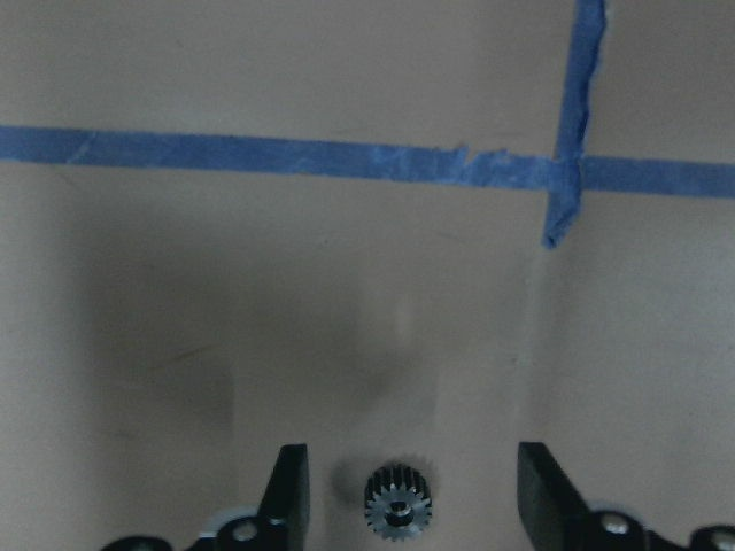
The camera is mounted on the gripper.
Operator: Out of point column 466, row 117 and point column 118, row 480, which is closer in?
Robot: Point column 466, row 117.
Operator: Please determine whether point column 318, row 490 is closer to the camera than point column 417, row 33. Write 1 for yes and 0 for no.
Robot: 0
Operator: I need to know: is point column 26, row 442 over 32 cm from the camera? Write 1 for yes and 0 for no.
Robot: 0
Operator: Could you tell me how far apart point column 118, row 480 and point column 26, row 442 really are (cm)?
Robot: Approx. 3.2 cm.
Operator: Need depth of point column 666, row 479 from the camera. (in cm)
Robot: Approx. 17.9 cm.
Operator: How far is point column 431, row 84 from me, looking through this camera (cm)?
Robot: Approx. 14.8 cm.
